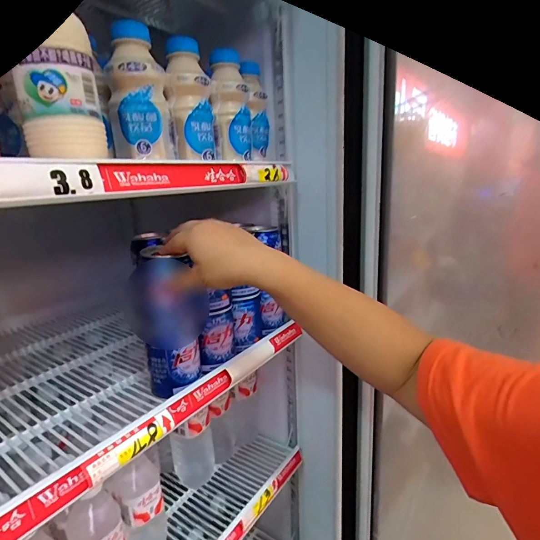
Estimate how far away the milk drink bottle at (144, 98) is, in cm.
41.4
